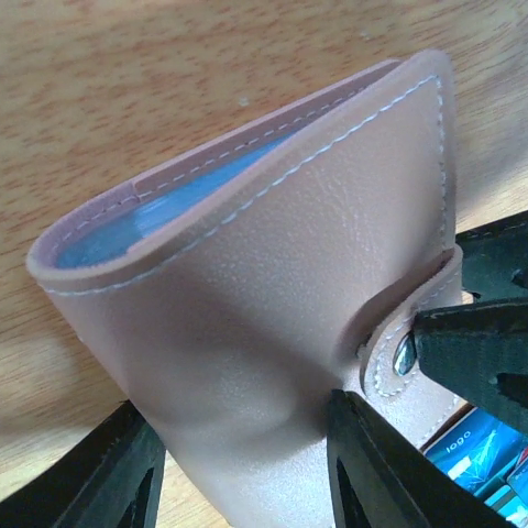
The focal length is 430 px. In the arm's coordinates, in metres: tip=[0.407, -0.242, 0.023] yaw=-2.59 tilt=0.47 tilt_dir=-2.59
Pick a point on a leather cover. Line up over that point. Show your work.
Leather cover: at (229, 321)
Going straight down, the gripper lands at: (246, 413)
Gap right in the image ≈ -0.010 m
Gap up in the image ≈ 0.035 m
Image right, in the arm's axes = (cos(yaw), sin(yaw)) = (cos(-2.59), sin(-2.59)) = (-0.852, -0.524)
Image up, in the arm's axes = (-sin(yaw), cos(yaw)) = (0.524, -0.852)
Move = gap right × image right + gap up × image up = -0.010 × (-0.852, -0.524) + 0.035 × (0.524, -0.852) = (0.027, -0.025) m
New position = tip + move = (0.407, -0.242) + (0.027, -0.025) = (0.434, -0.267) m
Length of the move = √(0.027² + (-0.025)²) = 0.037 m
Lined up before moving (within 0.02 m)? 0.037 ≥ 0.02, so no
